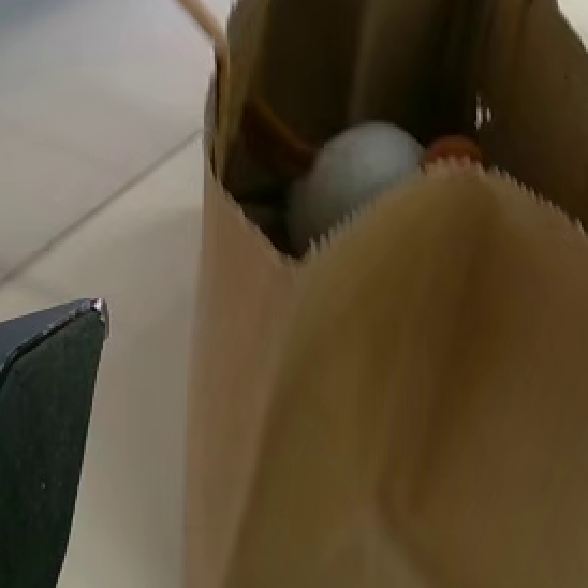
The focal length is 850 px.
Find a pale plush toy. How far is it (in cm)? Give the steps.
Position in the image: (355, 174)
Edge pixels: (289, 215), (406, 133)
Size in pixels = √((406 − 289)² + (215 − 133)²) = 143 px
Real size ≈ 4.9 cm
Distance = focal length × real size ÷ size in pixels = 850 × 4.9 ÷ 143 = 29.1 cm
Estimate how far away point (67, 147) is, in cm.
39.4
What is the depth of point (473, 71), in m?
0.30
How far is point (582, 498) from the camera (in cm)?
17.4
